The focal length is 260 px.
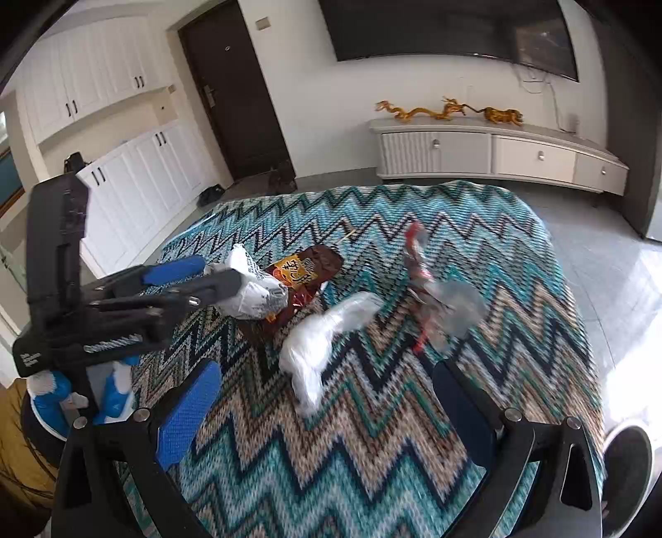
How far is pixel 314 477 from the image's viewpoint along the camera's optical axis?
127 mm

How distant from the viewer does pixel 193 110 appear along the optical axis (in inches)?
69.13

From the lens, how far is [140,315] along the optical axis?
98 mm

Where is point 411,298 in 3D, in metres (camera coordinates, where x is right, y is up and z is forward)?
(0.073, -0.009, 0.211)

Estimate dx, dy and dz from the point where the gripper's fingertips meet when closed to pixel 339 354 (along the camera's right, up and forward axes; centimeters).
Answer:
(0.9, -1.4, 6.1)

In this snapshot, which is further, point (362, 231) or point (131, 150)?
point (131, 150)

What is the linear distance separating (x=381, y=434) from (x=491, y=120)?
156.2 cm

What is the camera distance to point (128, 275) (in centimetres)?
16.3

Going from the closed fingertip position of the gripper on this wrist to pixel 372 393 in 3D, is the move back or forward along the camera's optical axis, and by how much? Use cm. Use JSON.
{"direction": "forward", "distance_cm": 3.1}

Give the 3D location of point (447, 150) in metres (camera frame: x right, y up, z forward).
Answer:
(0.614, 0.701, 1.052)

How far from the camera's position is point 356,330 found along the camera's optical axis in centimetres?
20.1

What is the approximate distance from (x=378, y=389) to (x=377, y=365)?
0.019 m

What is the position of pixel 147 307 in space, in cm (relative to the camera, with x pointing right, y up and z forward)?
(-9.1, -1.0, 10.6)

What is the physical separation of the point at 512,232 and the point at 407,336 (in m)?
0.192

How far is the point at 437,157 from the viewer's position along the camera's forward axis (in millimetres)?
1096

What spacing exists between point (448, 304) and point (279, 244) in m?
0.230

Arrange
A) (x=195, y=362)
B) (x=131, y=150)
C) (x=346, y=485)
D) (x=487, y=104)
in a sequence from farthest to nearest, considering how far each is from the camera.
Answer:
(x=131, y=150) → (x=487, y=104) → (x=195, y=362) → (x=346, y=485)

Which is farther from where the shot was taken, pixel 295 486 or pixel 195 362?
pixel 195 362

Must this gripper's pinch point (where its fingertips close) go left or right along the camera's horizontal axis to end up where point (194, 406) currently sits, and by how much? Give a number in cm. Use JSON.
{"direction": "left", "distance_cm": 5.2}

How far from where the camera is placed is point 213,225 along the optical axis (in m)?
0.432

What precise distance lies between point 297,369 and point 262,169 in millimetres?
2523

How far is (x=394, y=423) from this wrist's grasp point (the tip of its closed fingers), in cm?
6.6

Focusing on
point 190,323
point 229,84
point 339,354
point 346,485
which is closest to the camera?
point 346,485

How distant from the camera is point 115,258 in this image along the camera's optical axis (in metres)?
1.360

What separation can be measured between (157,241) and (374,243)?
2.097 meters

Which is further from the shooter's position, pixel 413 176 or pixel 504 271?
pixel 413 176

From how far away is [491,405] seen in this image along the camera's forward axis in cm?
6.7
